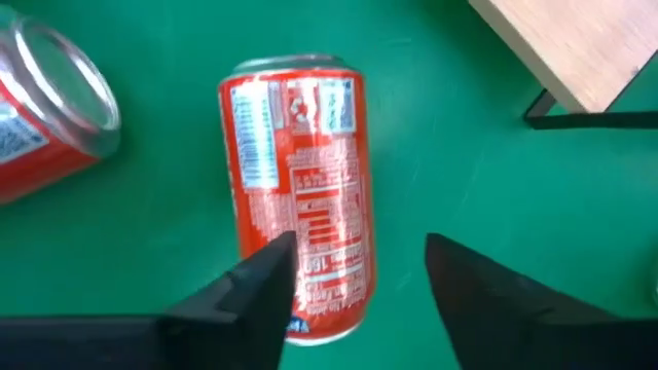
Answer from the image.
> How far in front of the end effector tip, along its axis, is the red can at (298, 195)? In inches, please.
0.5 inches.
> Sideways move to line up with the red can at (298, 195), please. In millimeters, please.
Left 22 millimeters.
